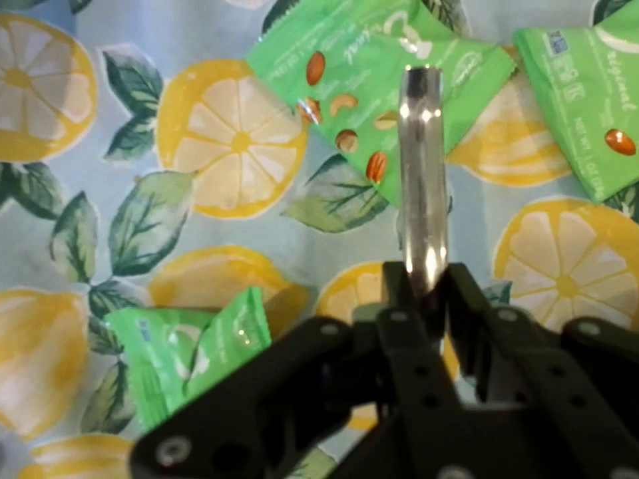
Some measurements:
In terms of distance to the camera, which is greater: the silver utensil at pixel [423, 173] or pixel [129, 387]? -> Pixel [129, 387].
